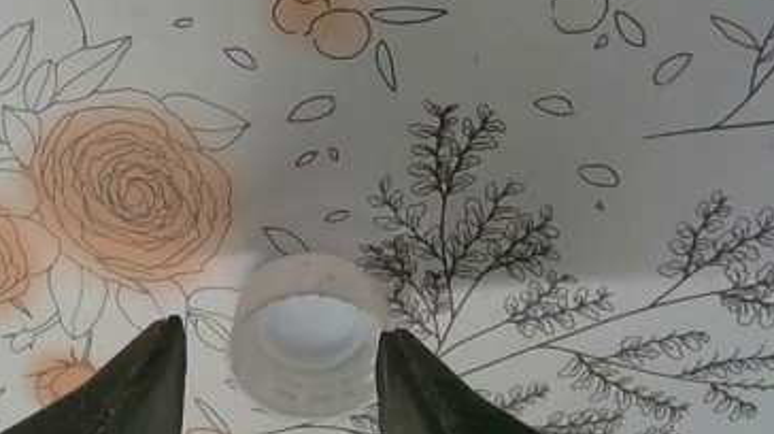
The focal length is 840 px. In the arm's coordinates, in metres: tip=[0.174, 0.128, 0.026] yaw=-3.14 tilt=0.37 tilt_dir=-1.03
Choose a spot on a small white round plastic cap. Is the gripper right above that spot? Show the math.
Small white round plastic cap: pixel (311, 318)
Going straight down, the gripper lands at: (279, 342)
Error right in the picture ≈ 0.006 m
Error up in the picture ≈ 0.006 m
Picture right, in the arm's axes = (cos(yaw), sin(yaw)) = (cos(-3.14), sin(-3.14)) = (-1.000, -0.002)
Picture up, in the arm's axes = (-sin(yaw), cos(yaw)) = (0.002, -1.000)
Move = error right * picture right + error up * picture up = 0.006 * (-1.000, -0.002) + 0.006 * (0.002, -1.000) = (-0.006, -0.006) m
Target = tip + move = (0.174, 0.128) + (-0.006, -0.006) = (0.168, 0.122) m
Length of the move = sqrt((-0.006)^2 + (-0.006)^2) = 0.008 m
Lined up (within 0.02 m)? 0.008 < 0.02, so yes
